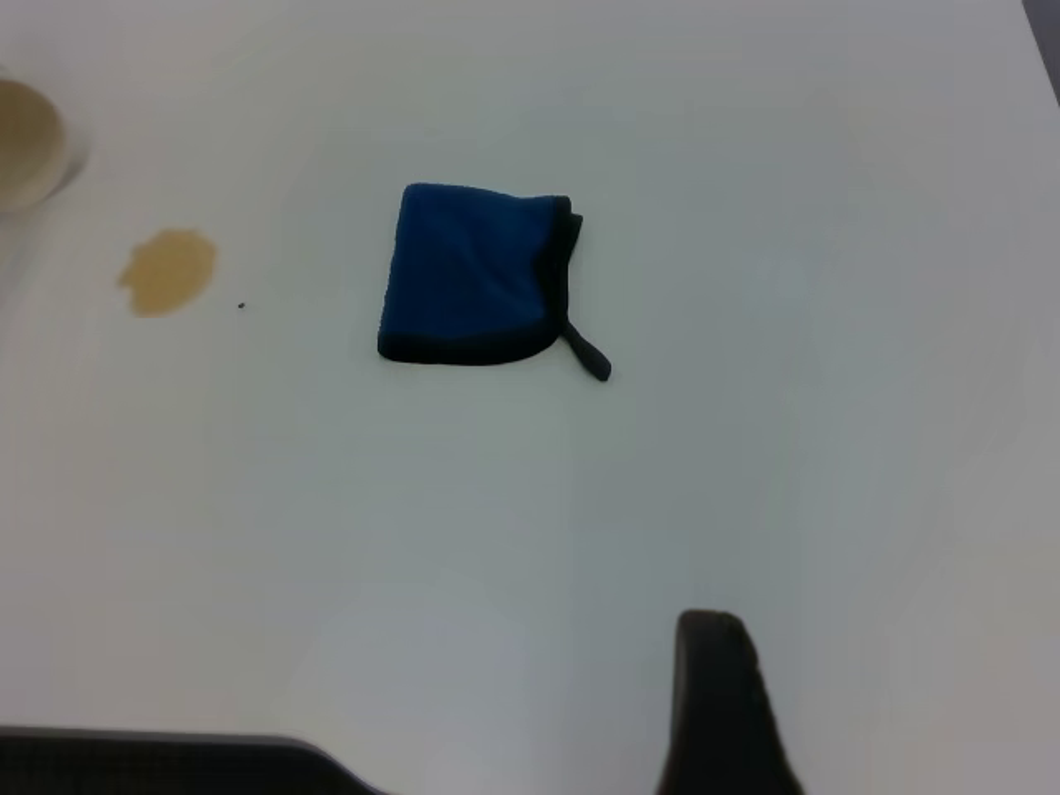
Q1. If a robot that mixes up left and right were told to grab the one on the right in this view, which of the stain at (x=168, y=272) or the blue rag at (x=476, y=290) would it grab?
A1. The stain

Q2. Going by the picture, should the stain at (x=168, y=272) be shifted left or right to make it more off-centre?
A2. Left

